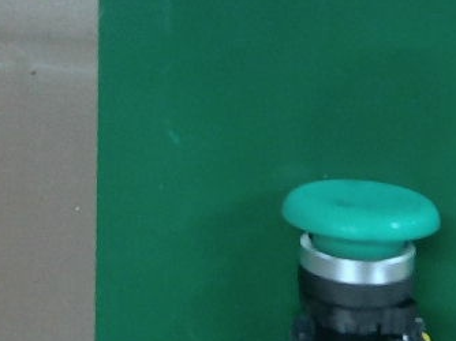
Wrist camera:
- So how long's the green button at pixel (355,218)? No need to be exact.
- Estimated 4 cm.
